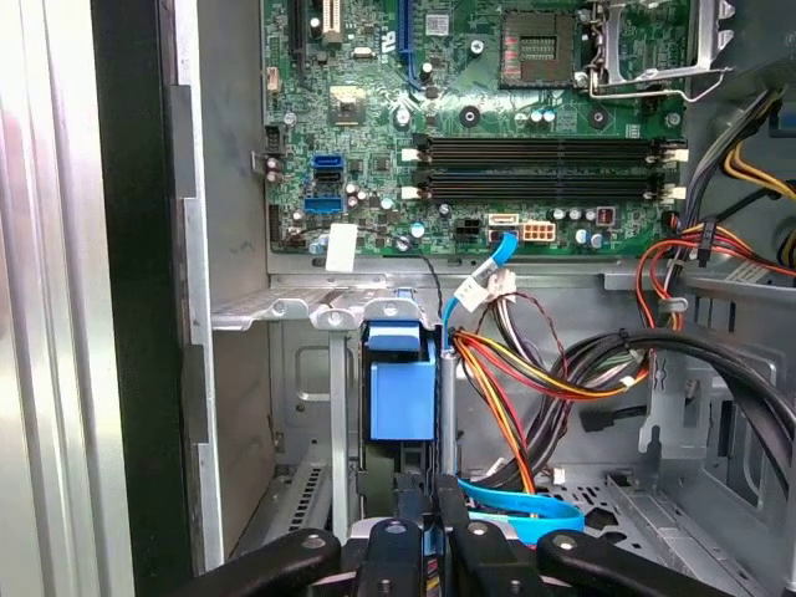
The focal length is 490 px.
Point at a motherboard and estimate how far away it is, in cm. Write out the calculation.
Location: (440, 124)
Endpoints: (265, 128), (680, 128)
Apparent size = 680 - 265 = 415 px
Physical size ≈ 24.5 cm
Distance = focal length * physical size / apparent size = 490 * 24.5 / 415 = 28.9 cm
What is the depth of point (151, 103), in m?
0.138
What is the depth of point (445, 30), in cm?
28.3
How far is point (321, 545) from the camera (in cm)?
10.1
